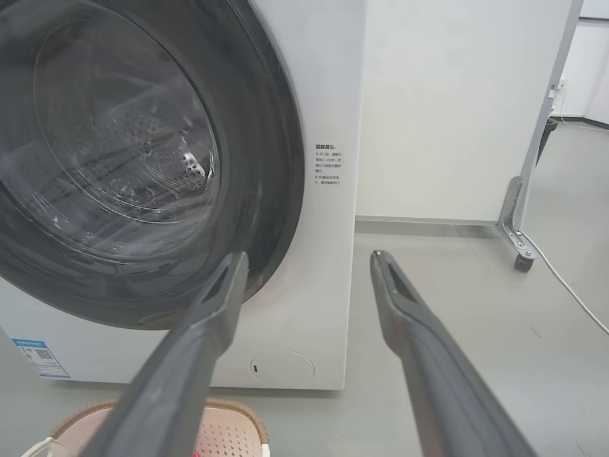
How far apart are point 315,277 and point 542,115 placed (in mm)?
897

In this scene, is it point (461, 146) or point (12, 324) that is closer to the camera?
point (12, 324)

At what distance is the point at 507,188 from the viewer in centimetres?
100.8

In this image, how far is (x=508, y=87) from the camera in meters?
0.869

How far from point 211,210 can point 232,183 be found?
0.180 ft

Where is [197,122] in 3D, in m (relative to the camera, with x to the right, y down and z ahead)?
(-0.129, -0.127, 0.393)

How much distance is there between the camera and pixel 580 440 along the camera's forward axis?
47.8 cm

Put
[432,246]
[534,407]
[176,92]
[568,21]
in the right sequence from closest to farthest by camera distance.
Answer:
[176,92]
[534,407]
[568,21]
[432,246]

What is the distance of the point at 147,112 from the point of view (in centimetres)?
40.6

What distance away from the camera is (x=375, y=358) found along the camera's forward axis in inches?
27.19

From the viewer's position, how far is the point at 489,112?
90.8cm

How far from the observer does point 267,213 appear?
14.86 inches

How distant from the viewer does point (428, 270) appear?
988mm

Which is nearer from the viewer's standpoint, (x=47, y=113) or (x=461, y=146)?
(x=47, y=113)

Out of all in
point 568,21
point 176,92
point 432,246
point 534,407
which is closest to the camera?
point 176,92

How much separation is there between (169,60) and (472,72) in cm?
84.3

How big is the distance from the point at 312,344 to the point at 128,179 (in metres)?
0.384

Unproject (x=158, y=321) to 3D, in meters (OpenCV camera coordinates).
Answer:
(-0.222, 0.142, 0.476)

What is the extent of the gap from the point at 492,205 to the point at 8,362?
1435mm

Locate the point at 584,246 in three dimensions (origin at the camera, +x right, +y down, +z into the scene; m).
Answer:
(0.985, 0.061, 1.027)

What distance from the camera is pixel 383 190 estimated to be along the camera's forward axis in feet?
3.564

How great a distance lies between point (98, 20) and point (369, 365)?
716mm

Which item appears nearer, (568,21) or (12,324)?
(12,324)
